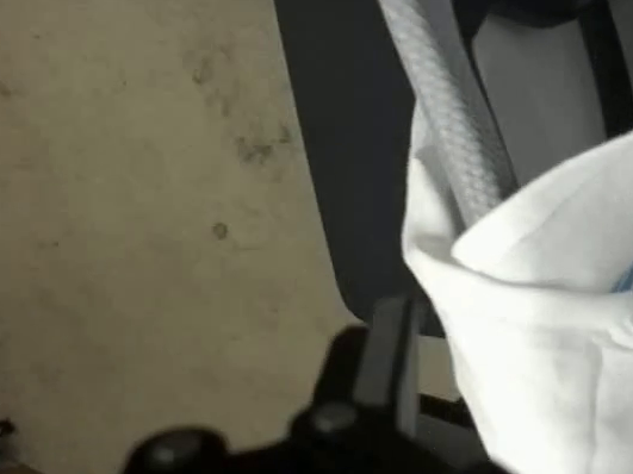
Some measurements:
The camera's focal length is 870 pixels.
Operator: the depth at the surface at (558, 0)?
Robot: 508 millimetres.
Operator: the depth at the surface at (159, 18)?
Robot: 1585 millimetres.
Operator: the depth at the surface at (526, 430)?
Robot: 283 millimetres.
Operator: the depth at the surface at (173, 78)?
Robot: 1619 millimetres.
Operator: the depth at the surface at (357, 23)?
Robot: 952 millimetres.
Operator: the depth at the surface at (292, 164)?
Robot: 1551 millimetres.
